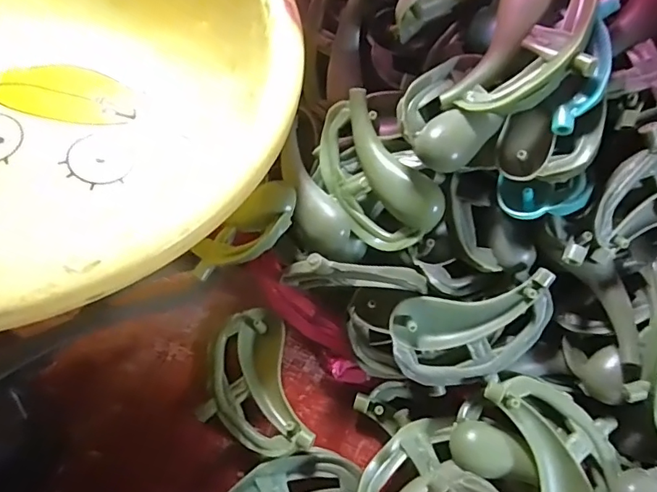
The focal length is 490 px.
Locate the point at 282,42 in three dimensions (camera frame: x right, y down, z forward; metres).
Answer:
(-0.018, -0.082, 0.200)

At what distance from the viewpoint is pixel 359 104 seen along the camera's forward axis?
0.206 metres

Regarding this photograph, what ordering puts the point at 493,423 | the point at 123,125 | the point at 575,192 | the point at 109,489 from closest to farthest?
1. the point at 575,192
2. the point at 493,423
3. the point at 109,489
4. the point at 123,125

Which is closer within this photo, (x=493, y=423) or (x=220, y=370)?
(x=493, y=423)

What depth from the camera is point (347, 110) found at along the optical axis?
0.209 meters

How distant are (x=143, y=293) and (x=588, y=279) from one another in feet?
0.631

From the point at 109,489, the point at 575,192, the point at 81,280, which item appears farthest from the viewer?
the point at 109,489

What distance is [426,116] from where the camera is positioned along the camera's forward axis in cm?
18.4

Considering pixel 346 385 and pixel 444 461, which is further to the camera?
pixel 346 385

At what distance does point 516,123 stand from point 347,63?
7.8 centimetres

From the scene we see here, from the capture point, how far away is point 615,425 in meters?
0.189

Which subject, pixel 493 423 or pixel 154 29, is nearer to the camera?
pixel 493 423

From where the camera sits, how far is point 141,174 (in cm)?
24.8

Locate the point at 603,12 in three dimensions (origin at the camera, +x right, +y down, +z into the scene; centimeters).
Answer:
(10.1, -8.6, 17.3)

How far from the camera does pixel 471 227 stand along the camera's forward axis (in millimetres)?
200

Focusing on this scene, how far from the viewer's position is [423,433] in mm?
202

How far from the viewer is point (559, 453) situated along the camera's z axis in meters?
0.184

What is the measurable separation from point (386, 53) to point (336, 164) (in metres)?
0.053

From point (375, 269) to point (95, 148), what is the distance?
15.7cm

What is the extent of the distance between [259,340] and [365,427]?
0.064m

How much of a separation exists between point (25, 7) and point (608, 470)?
357 mm

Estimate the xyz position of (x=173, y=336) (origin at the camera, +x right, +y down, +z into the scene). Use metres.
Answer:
(-0.072, 0.043, 0.239)

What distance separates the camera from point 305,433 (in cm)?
20.2
